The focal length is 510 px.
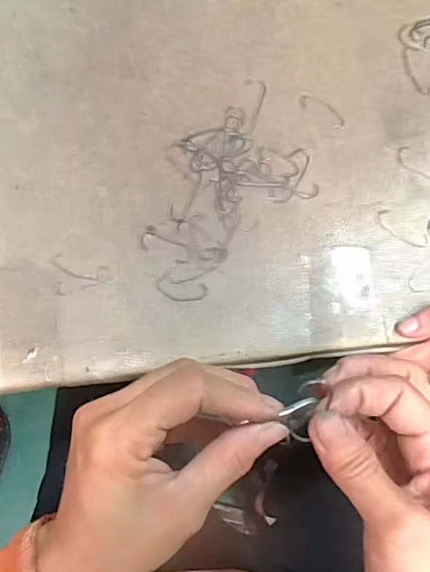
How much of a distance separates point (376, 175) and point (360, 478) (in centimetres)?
27.0

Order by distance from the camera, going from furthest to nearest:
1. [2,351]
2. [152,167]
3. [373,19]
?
[373,19], [152,167], [2,351]

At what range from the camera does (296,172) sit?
41.4 cm

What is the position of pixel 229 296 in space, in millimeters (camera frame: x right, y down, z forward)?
(10, 9, 388)

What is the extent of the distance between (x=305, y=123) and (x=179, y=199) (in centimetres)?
11.1

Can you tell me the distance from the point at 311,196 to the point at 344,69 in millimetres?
101

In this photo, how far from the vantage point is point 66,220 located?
390mm

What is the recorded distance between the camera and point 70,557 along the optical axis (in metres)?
0.190

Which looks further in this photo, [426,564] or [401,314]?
[401,314]

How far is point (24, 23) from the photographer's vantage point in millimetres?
432

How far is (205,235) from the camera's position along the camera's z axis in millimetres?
400

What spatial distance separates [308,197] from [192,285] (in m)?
0.109

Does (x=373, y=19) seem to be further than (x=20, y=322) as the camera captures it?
Yes

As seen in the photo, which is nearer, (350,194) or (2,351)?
(2,351)

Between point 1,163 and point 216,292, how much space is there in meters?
0.194

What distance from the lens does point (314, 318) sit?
385 mm

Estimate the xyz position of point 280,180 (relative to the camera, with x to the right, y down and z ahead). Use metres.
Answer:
(0.047, -0.077, 0.412)

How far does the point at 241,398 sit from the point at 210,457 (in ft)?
0.096

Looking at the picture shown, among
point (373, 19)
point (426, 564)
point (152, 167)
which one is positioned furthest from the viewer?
point (373, 19)

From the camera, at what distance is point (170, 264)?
1.285ft

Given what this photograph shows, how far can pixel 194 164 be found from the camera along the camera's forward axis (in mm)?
410

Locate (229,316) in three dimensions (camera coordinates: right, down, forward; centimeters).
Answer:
(1.0, 2.4, 38.4)

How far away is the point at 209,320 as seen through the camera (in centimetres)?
38.2
